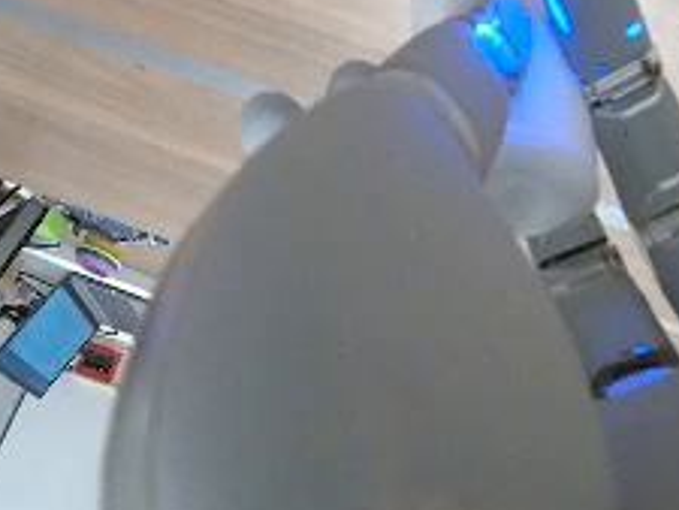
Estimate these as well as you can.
The surface at <89, 351> appears at a camera distance of 2.016 metres.
The surface at <402, 22> lies at roughly 0.290 metres from the camera.
Out of the surface at <161, 119> and the surface at <146, 28>, closest to the camera is the surface at <146, 28>.
The nearer to the camera, of the surface at <31, 339> and the surface at <34, 31>, is the surface at <34, 31>.
The surface at <34, 76> sits 0.432 metres from the camera.
